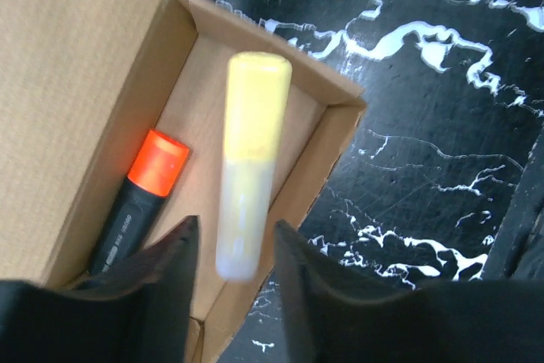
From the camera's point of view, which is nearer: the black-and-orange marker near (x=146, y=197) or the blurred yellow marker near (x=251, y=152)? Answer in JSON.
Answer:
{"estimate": "blurred yellow marker"}
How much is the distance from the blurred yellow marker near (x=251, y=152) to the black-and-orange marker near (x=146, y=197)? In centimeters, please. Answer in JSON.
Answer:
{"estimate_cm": 9.3}
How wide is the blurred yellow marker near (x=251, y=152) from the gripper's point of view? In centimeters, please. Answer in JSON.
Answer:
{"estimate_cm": 2.1}
